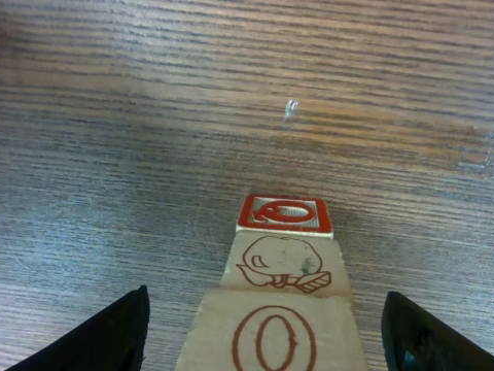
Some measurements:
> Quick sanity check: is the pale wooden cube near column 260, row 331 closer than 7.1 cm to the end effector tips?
yes
